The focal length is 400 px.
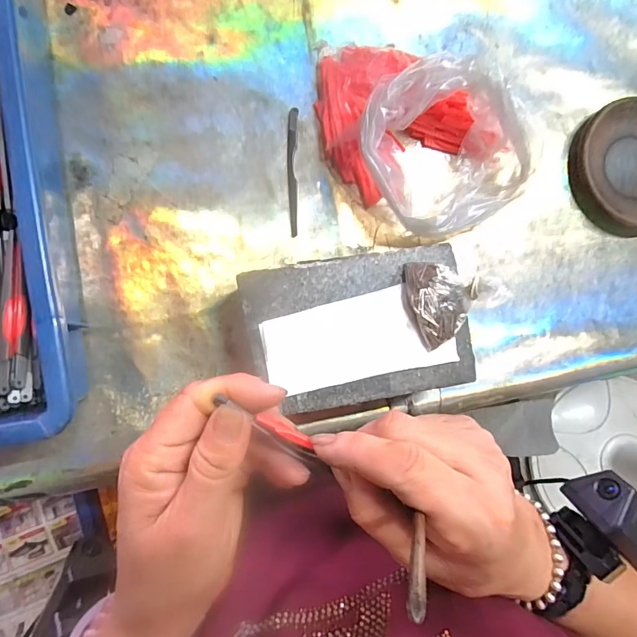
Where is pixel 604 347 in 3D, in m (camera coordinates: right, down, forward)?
(0.255, 0.026, 0.361)

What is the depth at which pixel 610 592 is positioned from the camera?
0.25 m

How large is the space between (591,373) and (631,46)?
308 millimetres

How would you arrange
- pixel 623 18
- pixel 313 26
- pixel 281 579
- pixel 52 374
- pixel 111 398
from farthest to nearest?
pixel 623 18 → pixel 313 26 → pixel 111 398 → pixel 281 579 → pixel 52 374

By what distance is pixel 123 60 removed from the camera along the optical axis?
1.035 feet

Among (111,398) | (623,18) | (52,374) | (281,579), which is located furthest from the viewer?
(623,18)

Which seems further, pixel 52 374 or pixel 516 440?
pixel 516 440

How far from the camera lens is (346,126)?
32.3cm

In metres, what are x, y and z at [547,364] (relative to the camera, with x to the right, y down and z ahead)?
(0.200, 0.040, 0.354)

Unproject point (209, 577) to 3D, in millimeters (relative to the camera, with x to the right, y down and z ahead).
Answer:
(-49, 116, 181)

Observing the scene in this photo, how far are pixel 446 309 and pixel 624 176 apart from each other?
0.25 meters

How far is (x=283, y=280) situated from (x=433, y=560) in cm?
17.5

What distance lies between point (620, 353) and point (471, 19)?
32.3 cm

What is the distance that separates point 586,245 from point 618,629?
285 mm

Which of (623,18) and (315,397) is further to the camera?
(623,18)

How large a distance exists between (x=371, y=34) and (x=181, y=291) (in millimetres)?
270

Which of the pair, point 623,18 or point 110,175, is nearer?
point 110,175

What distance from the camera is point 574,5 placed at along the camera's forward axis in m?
0.37

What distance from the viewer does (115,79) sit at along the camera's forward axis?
0.32 meters

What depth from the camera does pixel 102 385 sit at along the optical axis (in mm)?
305

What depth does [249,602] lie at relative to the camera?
0.25 metres

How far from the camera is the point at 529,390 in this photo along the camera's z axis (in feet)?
1.16

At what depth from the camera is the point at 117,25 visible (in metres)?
0.32
